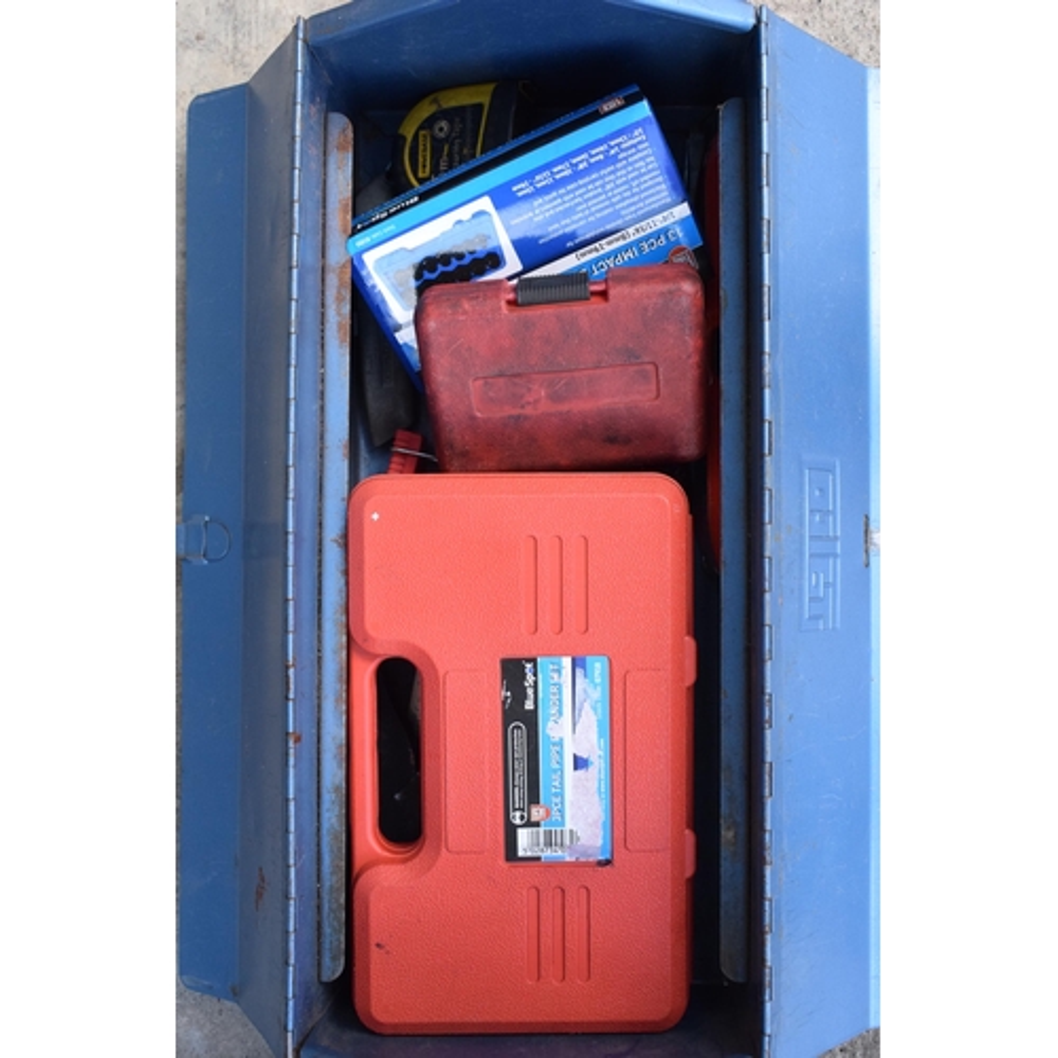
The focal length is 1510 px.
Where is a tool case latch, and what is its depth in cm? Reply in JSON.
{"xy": [553, 288], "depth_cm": 73.5}
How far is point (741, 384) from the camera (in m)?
0.73
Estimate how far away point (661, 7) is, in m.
0.71
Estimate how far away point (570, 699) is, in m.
0.72
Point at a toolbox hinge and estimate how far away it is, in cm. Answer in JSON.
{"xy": [767, 525], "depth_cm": 70.2}
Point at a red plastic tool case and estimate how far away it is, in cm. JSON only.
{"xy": [477, 788], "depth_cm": 72.8}
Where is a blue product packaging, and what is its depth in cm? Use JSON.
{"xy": [530, 212], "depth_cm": 75.9}
